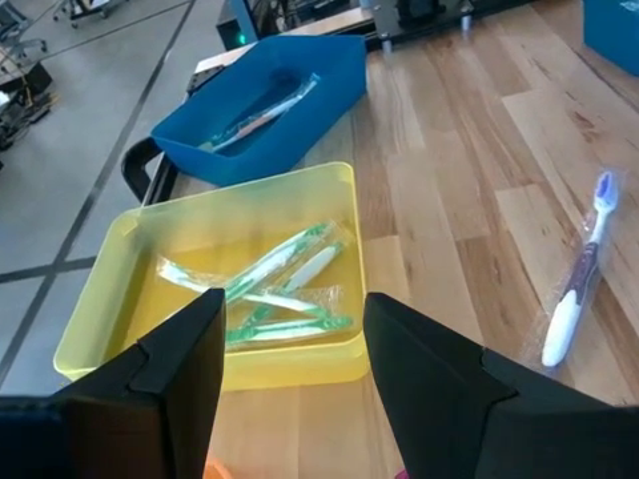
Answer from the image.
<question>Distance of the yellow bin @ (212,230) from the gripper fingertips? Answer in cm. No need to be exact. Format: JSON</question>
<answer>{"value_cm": 36}</answer>
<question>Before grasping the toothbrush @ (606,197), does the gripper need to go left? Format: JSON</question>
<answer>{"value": false}</answer>
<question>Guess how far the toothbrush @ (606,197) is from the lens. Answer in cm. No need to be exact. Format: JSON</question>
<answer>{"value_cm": 33}</answer>
